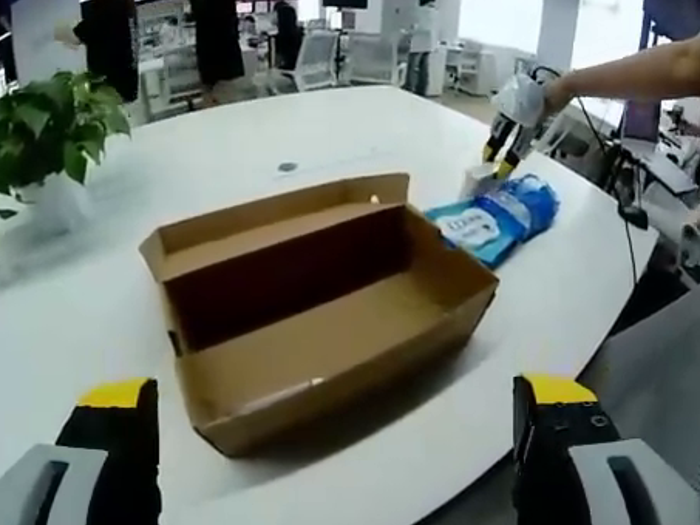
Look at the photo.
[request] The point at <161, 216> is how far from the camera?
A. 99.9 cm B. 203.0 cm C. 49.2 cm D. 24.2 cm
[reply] C
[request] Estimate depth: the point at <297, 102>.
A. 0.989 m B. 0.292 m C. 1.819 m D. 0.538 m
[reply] A
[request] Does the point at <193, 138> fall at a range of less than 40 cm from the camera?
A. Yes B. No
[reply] B
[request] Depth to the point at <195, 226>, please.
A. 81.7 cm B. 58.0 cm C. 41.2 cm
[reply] C
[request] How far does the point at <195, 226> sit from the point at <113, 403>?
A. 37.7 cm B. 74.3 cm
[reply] A
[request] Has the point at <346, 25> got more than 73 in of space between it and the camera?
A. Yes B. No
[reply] A
